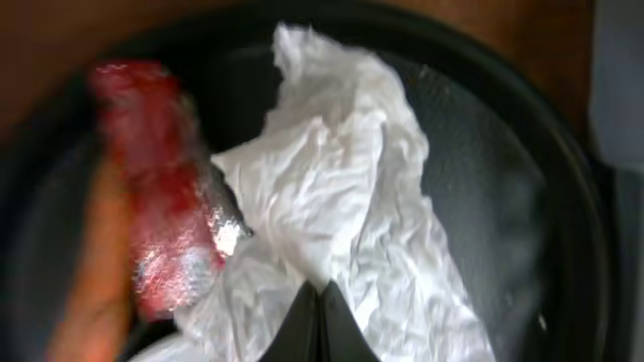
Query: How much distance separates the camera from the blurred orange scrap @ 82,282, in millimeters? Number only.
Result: 154
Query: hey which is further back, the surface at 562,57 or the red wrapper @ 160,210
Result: surface at 562,57
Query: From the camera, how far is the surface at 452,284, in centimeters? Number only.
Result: 18.8
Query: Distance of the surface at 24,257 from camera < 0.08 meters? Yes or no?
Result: no
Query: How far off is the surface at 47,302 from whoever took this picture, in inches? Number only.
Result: 6.8
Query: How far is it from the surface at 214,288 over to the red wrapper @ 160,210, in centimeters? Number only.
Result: 4.6
